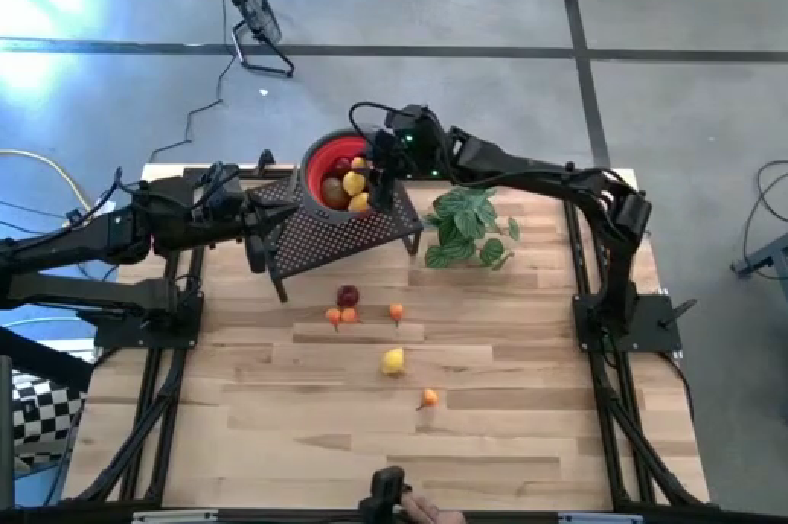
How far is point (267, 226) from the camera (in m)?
0.761
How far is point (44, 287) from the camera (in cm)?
78.6
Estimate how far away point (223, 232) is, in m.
0.718
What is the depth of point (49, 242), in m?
0.684
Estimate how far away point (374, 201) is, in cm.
85.5
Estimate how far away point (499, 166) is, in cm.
75.2
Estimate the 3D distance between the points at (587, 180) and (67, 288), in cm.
84.5
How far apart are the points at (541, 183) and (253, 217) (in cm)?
43.4
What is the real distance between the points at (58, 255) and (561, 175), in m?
0.730
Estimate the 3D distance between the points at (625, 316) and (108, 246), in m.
0.872
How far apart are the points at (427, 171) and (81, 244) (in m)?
0.536
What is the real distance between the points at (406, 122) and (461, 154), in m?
0.102
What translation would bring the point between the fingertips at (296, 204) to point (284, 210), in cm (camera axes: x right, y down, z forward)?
-1.6, 1.1, -1.8
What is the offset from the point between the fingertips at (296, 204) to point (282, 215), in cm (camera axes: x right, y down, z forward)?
-2.0, 1.8, -1.2
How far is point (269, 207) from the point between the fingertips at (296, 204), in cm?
4.4
